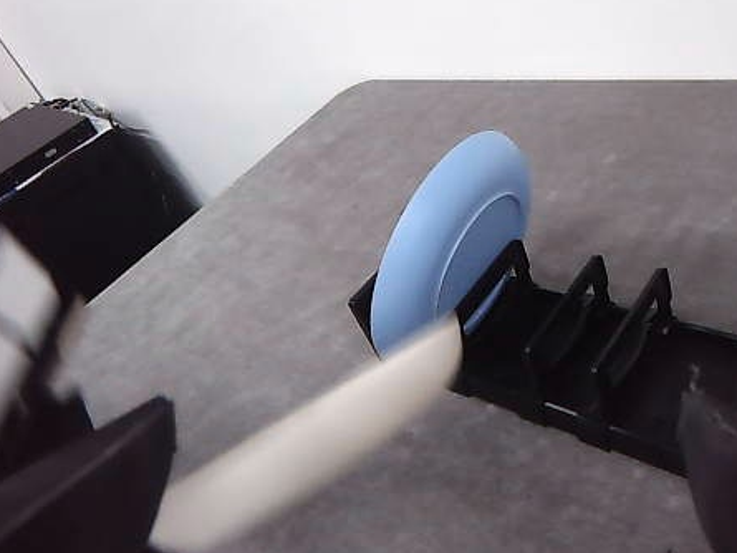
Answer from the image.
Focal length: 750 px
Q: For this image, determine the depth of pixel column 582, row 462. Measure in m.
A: Somewhere near 0.514 meters.
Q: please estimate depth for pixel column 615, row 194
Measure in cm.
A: 71.6 centimeters or so.
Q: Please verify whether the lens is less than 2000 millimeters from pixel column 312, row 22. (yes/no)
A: yes
